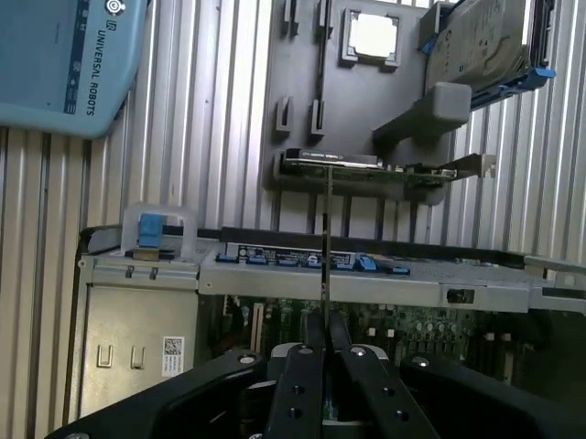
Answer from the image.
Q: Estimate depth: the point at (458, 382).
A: 9.1 cm
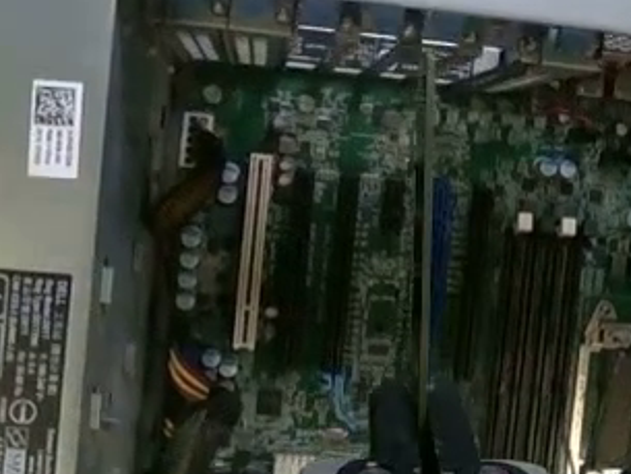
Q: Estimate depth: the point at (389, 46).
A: 28.0 cm
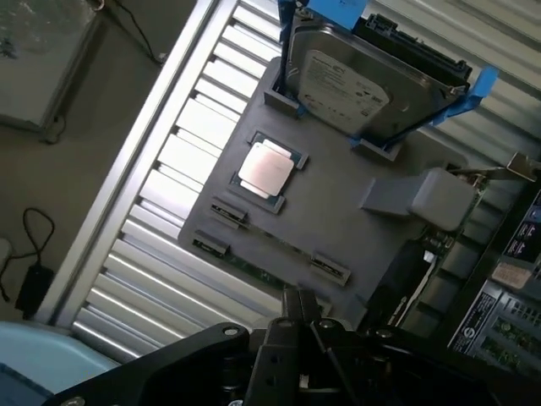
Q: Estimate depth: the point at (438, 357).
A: 9.0 cm
